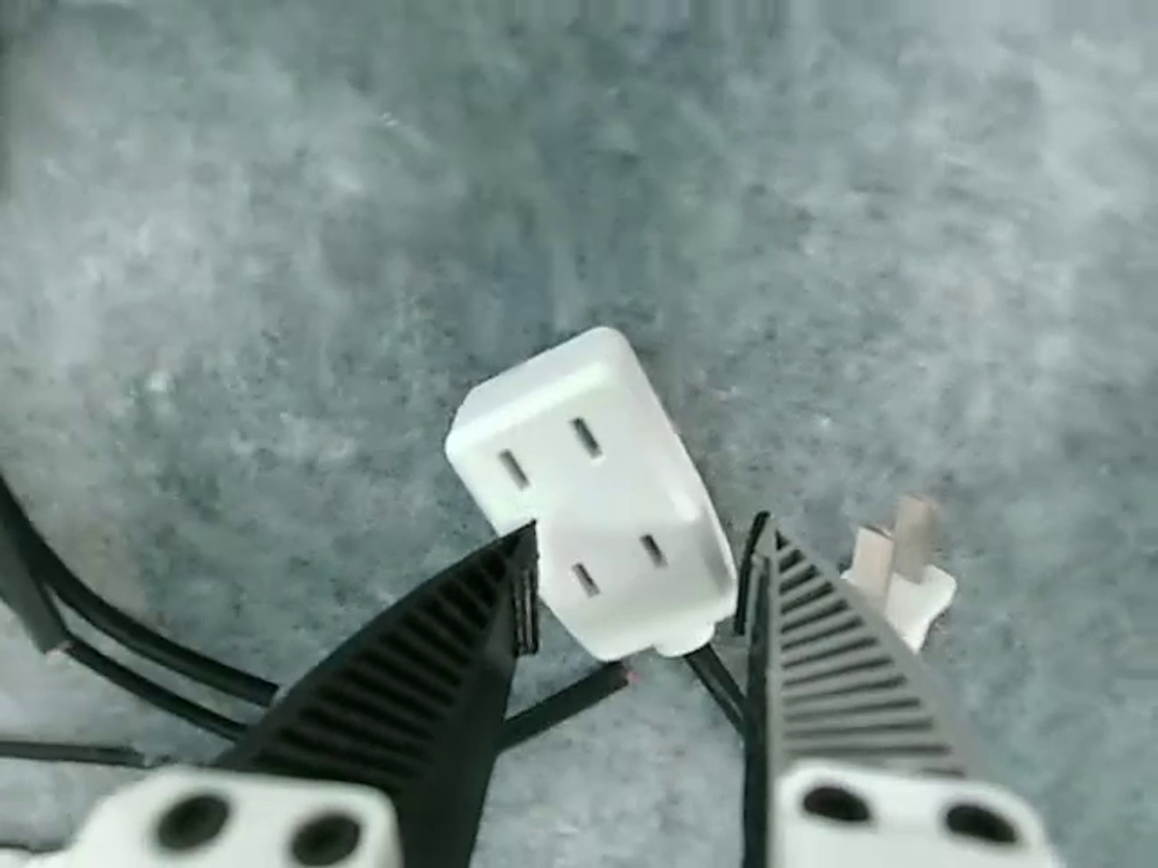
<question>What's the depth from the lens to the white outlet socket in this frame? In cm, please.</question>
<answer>12.0 centimetres</answer>
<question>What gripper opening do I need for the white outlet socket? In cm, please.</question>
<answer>2.6 centimetres</answer>
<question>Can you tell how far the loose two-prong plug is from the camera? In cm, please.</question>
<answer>14.2 centimetres</answer>
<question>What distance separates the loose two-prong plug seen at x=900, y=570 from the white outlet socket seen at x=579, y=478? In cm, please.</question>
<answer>6.2 centimetres</answer>
